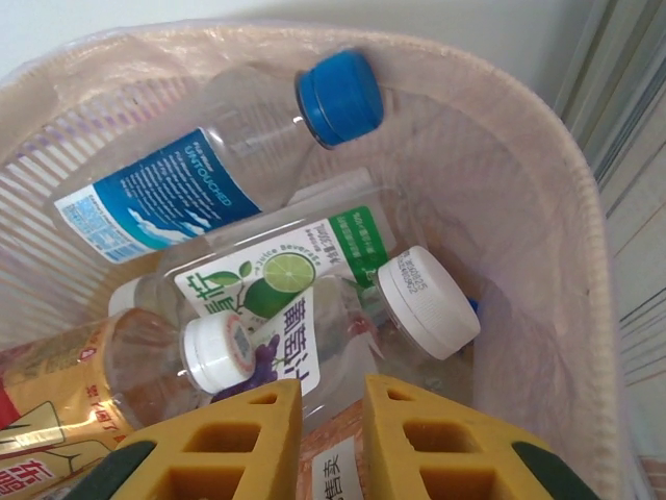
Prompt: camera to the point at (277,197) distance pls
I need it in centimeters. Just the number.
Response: 16.4

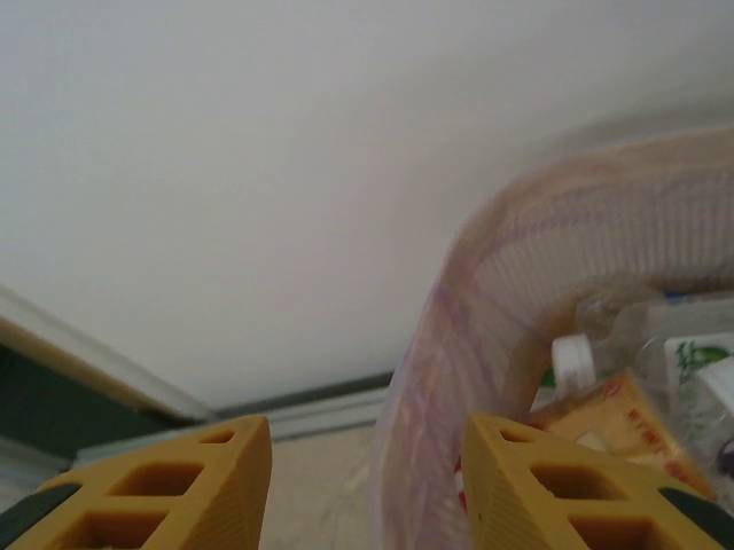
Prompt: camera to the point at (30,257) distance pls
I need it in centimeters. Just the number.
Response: 50.7

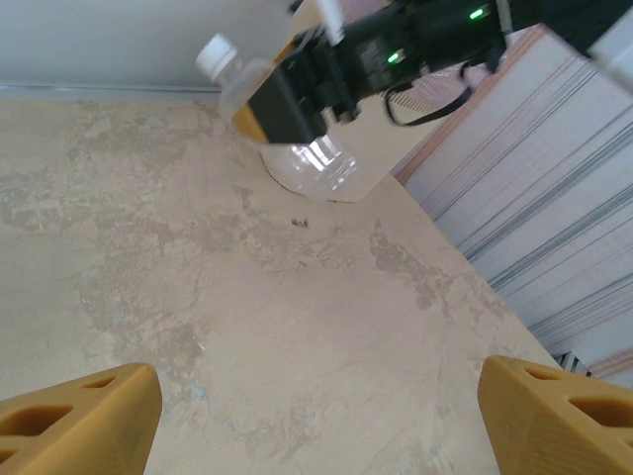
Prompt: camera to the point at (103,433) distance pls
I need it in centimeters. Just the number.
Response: 7.1

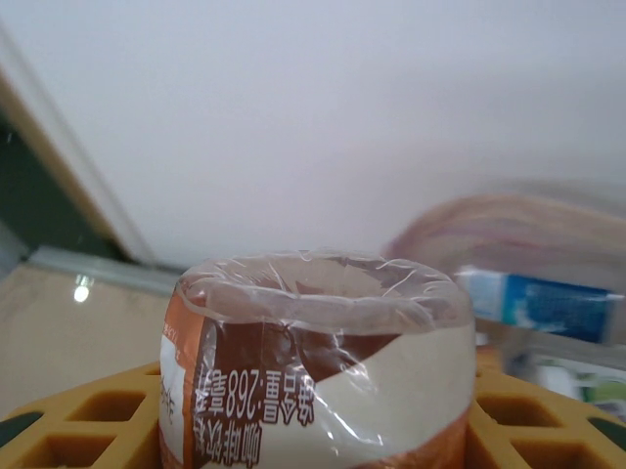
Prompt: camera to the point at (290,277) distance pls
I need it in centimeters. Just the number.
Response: 7.5

